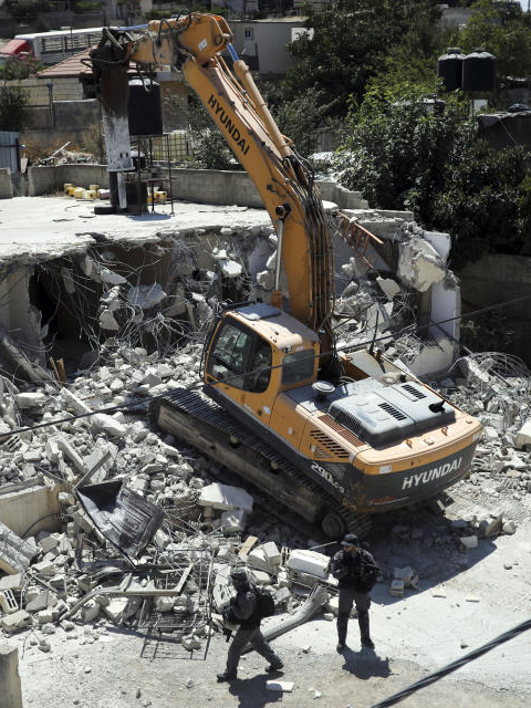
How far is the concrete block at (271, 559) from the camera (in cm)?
1184.4
